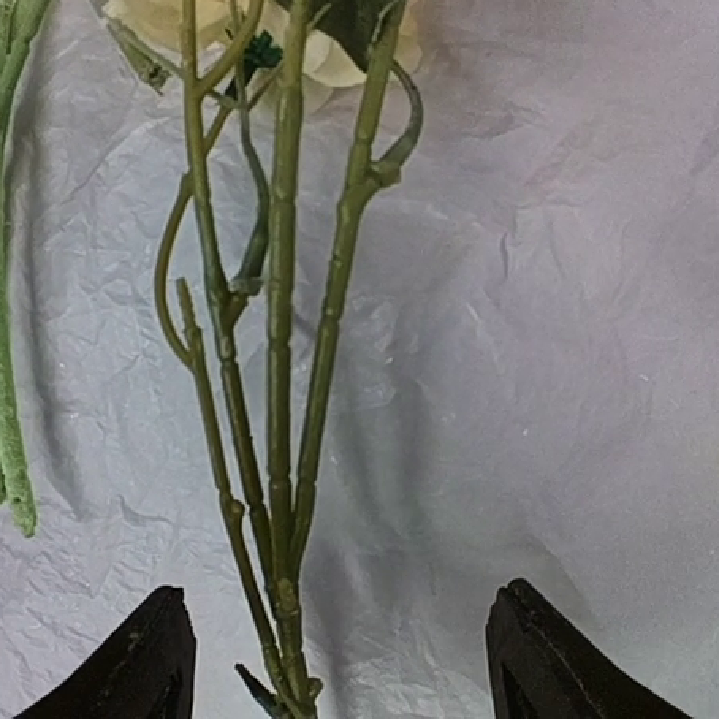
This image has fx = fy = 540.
Question: Would a rightward motion of the gripper carry it toward the paper located at (586, 393)?
Answer: yes

Question: Quick one: left or right to back the gripper off from the stem located at (30, 29)?
Answer: right

Question: Direction in the image for moving the paper located at (586, 393) to the stem located at (30, 29)? Answer up or down.
Answer: up

